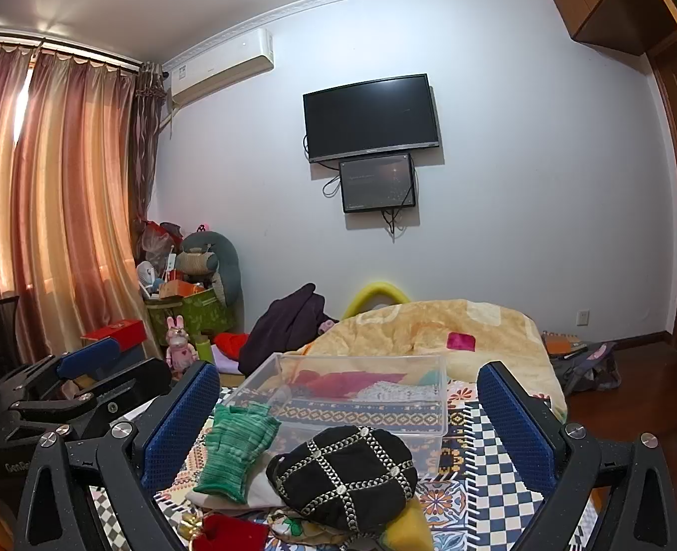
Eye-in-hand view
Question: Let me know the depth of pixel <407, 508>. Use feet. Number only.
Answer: 0.6

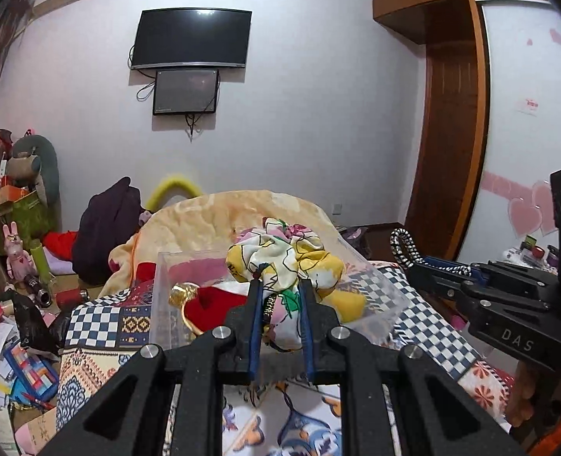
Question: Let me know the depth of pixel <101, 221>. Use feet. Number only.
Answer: 2.2

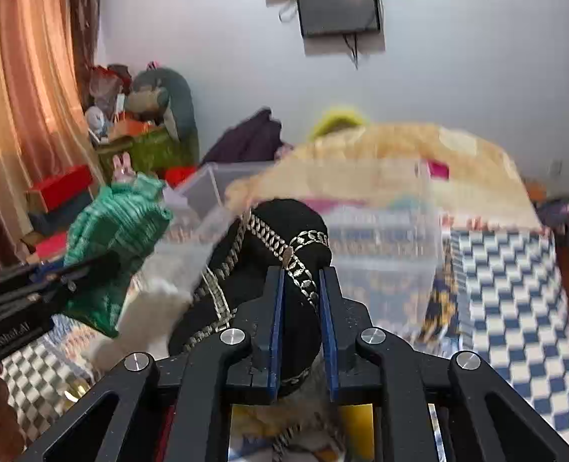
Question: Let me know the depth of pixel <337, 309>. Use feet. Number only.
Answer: 0.3

